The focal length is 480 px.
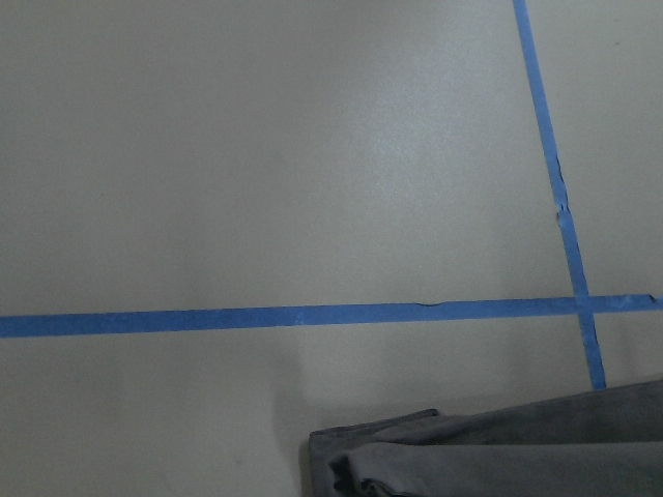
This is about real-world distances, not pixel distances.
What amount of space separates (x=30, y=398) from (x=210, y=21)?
22.4 cm

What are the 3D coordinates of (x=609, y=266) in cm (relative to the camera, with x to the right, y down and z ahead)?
(16.8, 0.9, 29.2)

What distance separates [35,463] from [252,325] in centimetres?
11.2

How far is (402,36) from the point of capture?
1.012 ft

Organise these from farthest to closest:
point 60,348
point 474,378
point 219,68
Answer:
point 219,68, point 474,378, point 60,348

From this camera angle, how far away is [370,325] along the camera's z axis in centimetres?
25.5

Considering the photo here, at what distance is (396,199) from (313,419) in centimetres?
12.8

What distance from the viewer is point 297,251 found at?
0.259 meters

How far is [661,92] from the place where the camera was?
339 mm

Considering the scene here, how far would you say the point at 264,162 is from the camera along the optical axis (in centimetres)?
26.9

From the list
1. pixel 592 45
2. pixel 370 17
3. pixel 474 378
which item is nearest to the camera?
pixel 474 378

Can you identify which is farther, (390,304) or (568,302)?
(568,302)

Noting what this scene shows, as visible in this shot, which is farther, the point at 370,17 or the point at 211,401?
the point at 370,17

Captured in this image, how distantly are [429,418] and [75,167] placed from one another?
0.223 meters

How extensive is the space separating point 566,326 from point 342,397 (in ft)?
0.448

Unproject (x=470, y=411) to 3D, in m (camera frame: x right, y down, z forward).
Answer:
(0.072, 0.084, 0.252)

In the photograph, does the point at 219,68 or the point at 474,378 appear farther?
the point at 219,68

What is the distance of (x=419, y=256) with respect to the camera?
27.0cm

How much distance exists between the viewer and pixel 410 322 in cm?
25.9

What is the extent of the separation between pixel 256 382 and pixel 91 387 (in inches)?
2.99

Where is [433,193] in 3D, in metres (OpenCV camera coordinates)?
(0.060, -0.034, 0.283)

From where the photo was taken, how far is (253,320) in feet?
0.802

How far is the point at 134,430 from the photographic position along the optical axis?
0.730ft
